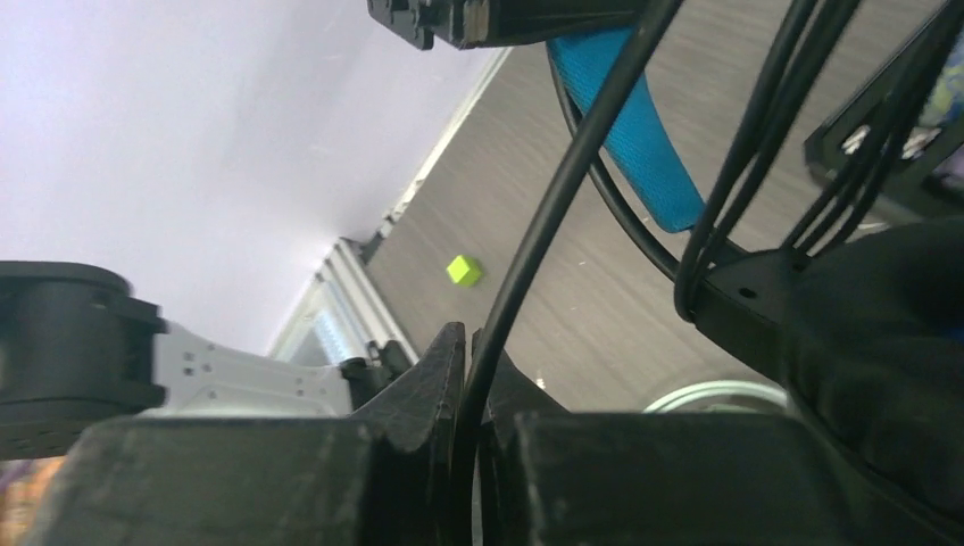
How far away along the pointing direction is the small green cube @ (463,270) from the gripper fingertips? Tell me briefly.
Roughly 28.3 centimeters.
